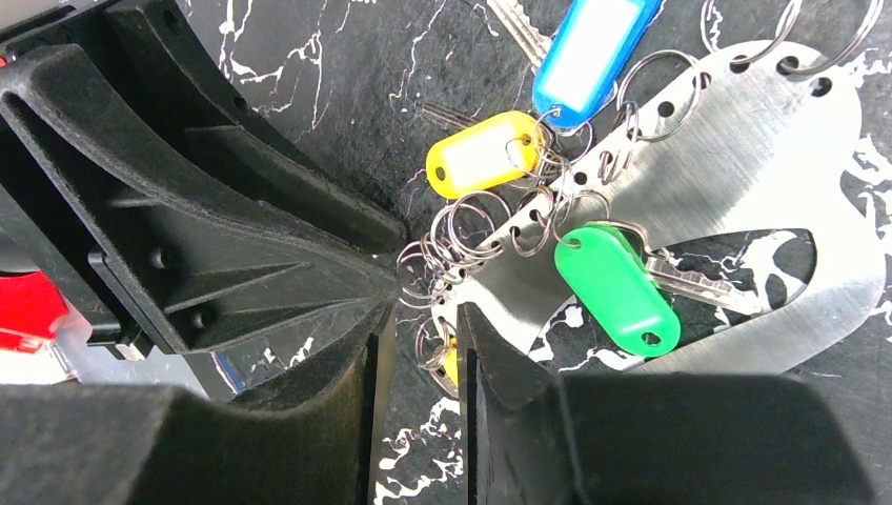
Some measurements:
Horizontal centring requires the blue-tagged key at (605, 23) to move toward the left.
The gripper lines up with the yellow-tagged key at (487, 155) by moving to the right.
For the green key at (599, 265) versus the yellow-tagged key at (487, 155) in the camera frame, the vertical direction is down.
